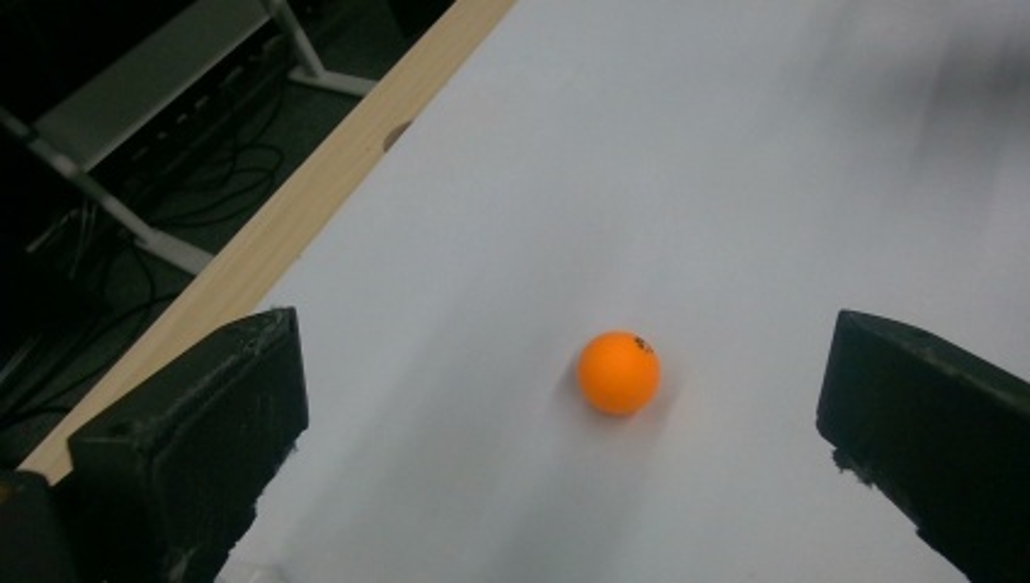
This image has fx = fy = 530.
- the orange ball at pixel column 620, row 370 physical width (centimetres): 3.8
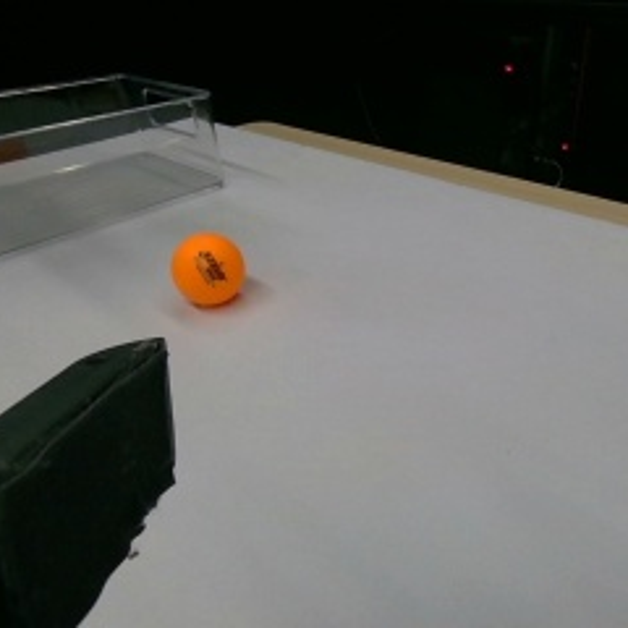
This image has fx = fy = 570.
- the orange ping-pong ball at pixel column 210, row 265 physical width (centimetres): 3.9
